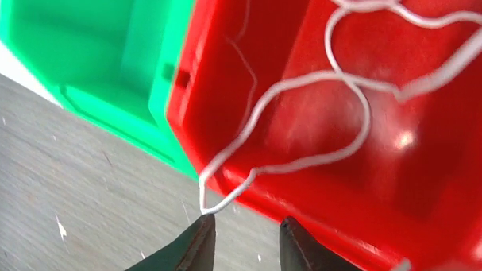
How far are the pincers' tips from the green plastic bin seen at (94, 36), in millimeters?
approx 161 mm

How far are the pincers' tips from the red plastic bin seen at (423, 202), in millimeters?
approx 90 mm

